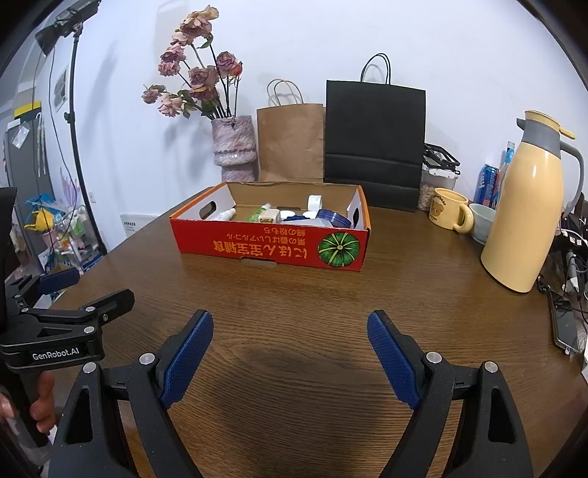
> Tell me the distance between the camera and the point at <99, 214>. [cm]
115.2cm.
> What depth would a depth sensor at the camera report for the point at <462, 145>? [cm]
47.8cm.
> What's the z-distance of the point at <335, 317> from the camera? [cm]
25.5cm.
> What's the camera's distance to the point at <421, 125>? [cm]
41.6cm.
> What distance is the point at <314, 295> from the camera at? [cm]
28.8cm.
